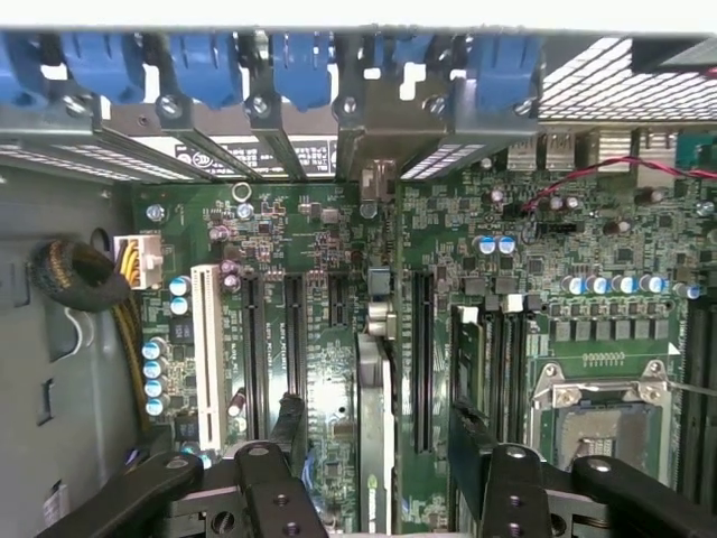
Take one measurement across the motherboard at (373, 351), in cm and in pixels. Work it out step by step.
Actual size ~ 27.0 cm
Opposite edges: (146, 368), (687, 329)
Size in pixels = sqrt((687 - 146)**2 + (368 - 329)**2) = 542 px
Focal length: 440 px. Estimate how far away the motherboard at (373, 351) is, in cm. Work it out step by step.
Distance from the camera = focal length * actual size / size in pixels = 440 * 27.0 / 542 = 21.9 cm
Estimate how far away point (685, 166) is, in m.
0.215
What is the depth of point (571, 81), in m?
0.128
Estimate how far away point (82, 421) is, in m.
0.175
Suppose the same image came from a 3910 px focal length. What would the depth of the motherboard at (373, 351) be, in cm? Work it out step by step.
Distance from the camera = focal length * actual size / size in pixels = 3910 * 27.0 / 542 = 194.8 cm
